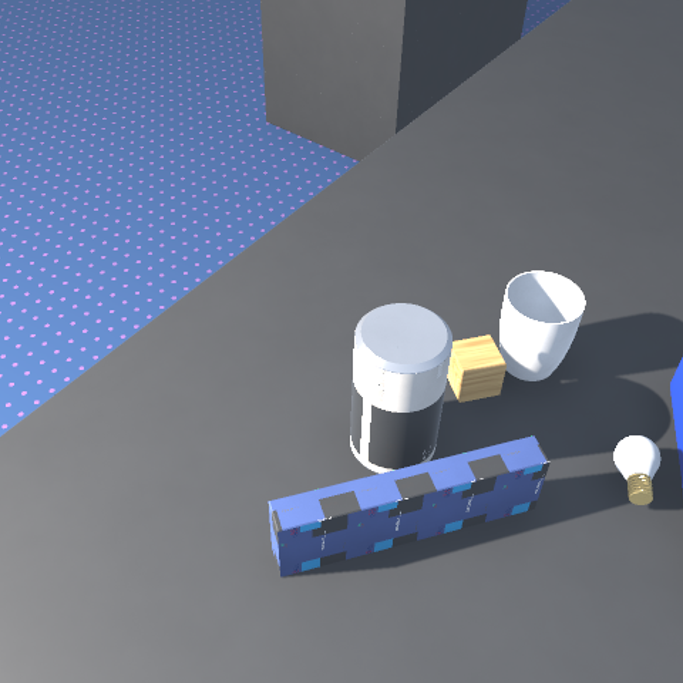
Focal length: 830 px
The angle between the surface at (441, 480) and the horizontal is 1°.
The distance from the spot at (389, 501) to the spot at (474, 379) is 6.3 inches.
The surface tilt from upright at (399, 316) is 90°.
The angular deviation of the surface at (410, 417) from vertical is 0°.
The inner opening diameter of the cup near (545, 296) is 2.3 inches.
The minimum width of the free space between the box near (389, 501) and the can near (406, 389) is 1.1 inches.
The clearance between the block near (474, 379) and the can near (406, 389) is 1.5 inches.
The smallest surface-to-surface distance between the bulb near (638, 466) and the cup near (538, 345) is 3.2 inches.
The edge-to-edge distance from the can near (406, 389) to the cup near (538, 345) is 3.3 inches.
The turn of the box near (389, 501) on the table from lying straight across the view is 17°.
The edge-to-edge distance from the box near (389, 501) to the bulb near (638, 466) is 2.6 inches.
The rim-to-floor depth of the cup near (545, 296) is 2.6 inches.
